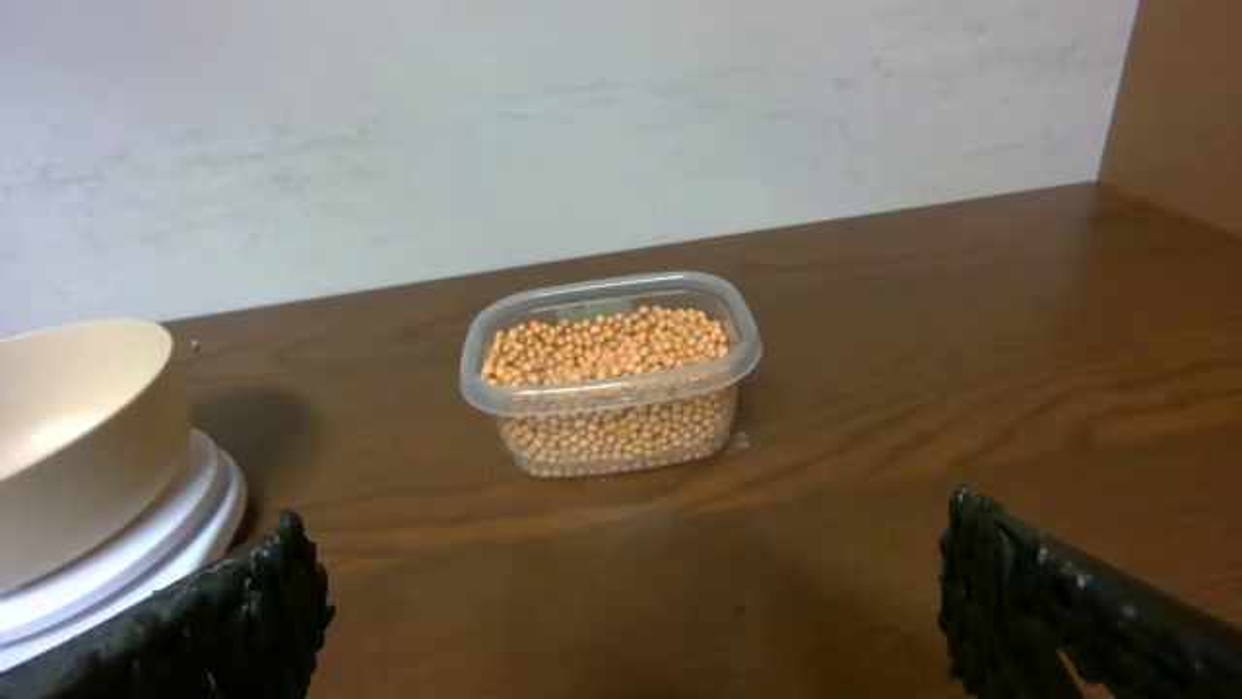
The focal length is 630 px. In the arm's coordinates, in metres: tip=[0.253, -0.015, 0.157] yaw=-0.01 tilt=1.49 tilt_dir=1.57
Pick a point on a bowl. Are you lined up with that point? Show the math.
Bowl: at (92, 400)
Spot straight below the gripper: below the image
Gap right in the image ≈ -0.321 m
Gap up in the image ≈ 0.236 m
Image right, in the arm's axes = (cos(yaw), sin(yaw)) = (cos(-0.01), sin(-0.01)) = (1.000, -0.010)
Image up, in the arm's axes = (-sin(yaw), cos(yaw)) = (0.010, 1.000)
Move = gap right * image right + gap up * image up = -0.321 * (1.000, -0.010) + 0.236 * (0.010, 1.000) = (-0.319, 0.239) m
New position = tip + move = (0.253, -0.015) + (-0.319, 0.239) = (-0.066, 0.224) m
Length of the move = sqrt((-0.319)^2 + 0.239^2) = 0.399 m
Lined up (within 0.02 m)? 0.399 >= 0.02, so no
